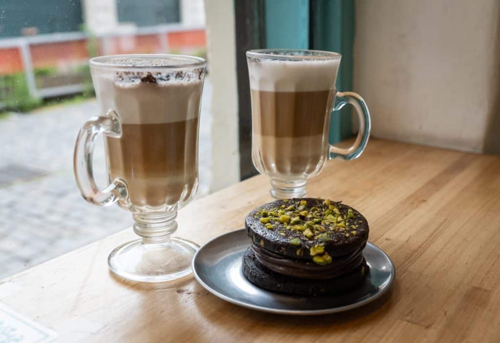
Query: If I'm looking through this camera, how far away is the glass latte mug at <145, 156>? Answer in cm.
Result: The glass latte mug at <145, 156> sits 54.3 cm from the camera.
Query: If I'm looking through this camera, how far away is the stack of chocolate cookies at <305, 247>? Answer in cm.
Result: The stack of chocolate cookies at <305, 247> sits 50.0 cm from the camera.
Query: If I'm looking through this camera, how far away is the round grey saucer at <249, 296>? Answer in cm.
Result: The round grey saucer at <249, 296> sits 51.5 cm from the camera.
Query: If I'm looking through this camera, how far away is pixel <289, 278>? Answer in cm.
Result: Pixel <289, 278> sits 51.5 cm from the camera.
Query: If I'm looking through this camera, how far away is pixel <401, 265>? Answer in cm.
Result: Pixel <401, 265> sits 58.1 cm from the camera.
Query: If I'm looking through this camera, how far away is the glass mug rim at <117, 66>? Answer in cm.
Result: The glass mug rim at <117, 66> sits 51.8 cm from the camera.
